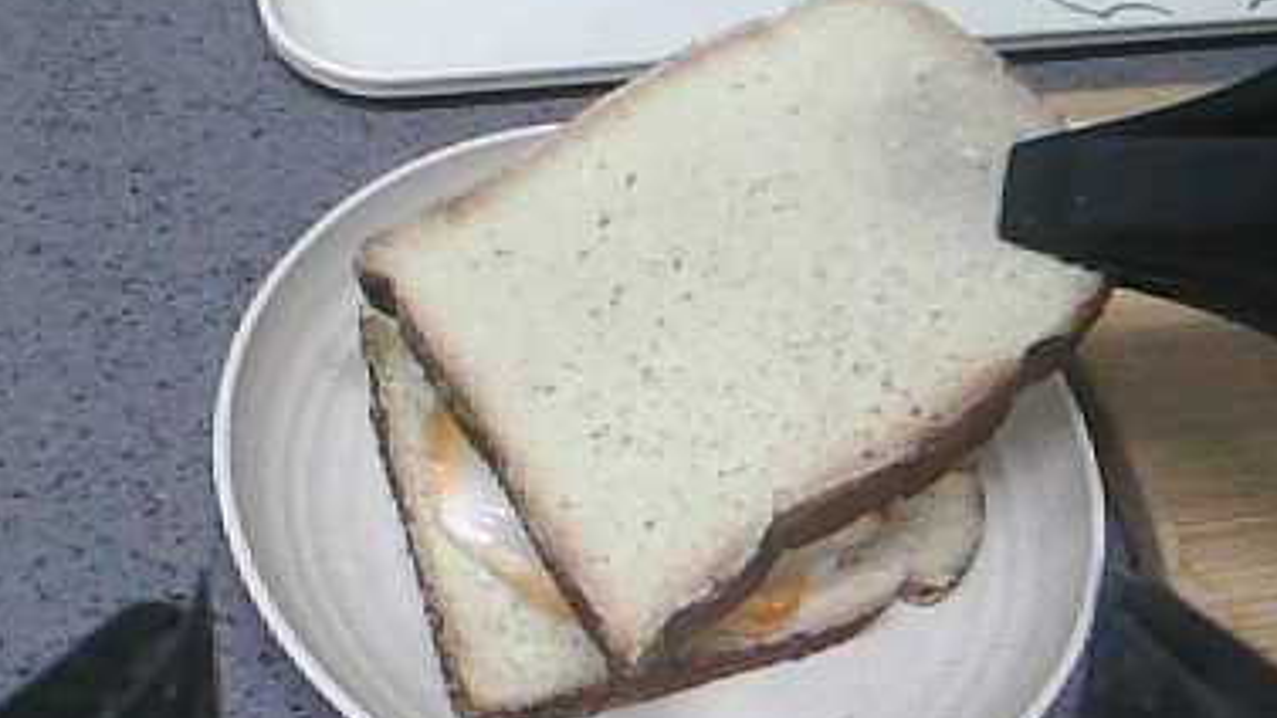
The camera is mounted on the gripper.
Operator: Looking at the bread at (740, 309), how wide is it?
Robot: about 140 mm
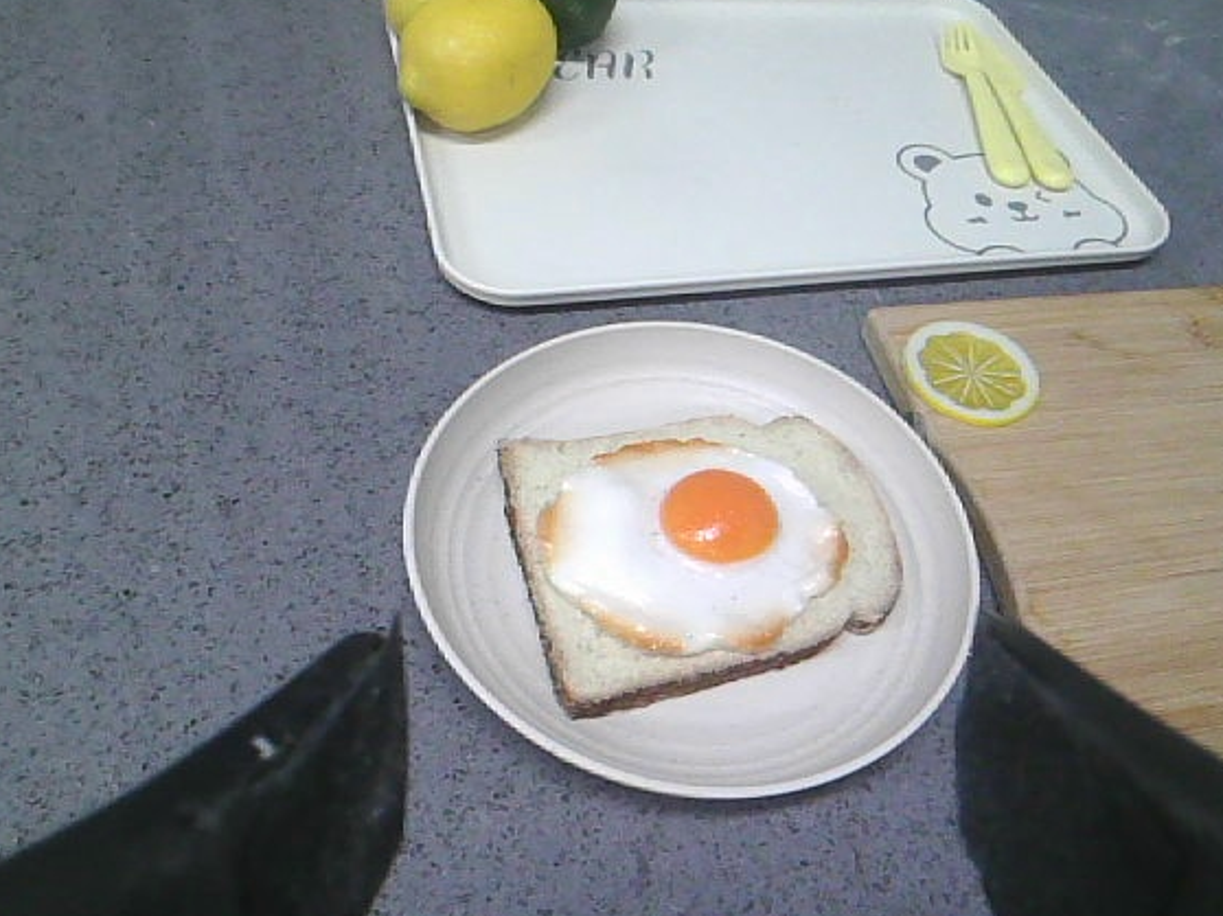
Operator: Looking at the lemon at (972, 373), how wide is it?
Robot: about 61 mm
